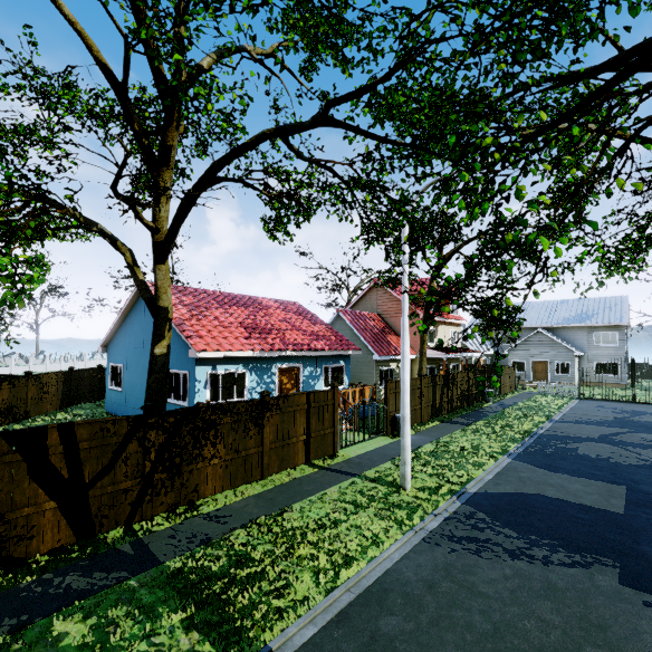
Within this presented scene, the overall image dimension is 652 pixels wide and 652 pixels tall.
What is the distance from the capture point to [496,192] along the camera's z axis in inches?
161

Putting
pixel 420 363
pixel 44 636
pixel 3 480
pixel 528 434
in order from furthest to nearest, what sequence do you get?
pixel 420 363 > pixel 528 434 > pixel 3 480 > pixel 44 636

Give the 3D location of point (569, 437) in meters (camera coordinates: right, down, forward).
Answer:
(11.43, 5.21, 16.48)

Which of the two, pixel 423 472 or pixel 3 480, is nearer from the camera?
pixel 3 480

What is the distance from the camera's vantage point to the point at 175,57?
5574 mm

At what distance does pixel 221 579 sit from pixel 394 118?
9189 millimetres

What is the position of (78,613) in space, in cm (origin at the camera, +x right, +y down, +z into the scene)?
(-374, 436, 543)

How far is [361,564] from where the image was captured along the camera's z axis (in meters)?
6.69

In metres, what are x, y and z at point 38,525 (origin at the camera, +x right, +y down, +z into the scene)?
(-5.41, 3.76, 6.79)

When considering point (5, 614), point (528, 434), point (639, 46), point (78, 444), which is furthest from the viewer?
point (528, 434)

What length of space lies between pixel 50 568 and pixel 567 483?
13.1 metres

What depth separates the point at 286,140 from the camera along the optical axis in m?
7.08

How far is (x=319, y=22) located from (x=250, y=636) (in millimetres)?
11902

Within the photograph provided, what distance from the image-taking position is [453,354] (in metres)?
26.7

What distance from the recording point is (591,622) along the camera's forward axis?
532 cm

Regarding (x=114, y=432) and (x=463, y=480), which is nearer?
(x=114, y=432)

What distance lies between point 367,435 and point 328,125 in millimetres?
12754

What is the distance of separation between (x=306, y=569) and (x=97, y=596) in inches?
134

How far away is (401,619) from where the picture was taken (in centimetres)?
542

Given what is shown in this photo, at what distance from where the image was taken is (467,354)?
28.8 metres

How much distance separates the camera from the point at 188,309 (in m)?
16.6

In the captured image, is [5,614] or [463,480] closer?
[5,614]

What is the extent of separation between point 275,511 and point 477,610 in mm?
4781
